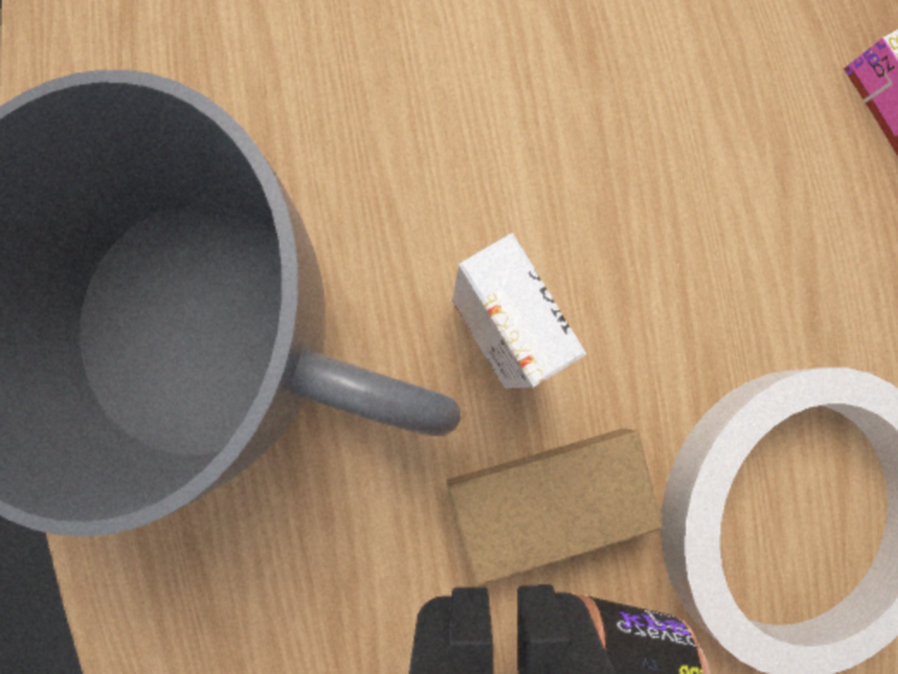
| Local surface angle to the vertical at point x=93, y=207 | 9 degrees |
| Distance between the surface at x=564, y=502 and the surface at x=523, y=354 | 64 millimeters |
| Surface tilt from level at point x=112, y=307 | 0 degrees |
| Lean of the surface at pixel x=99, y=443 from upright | 9 degrees |
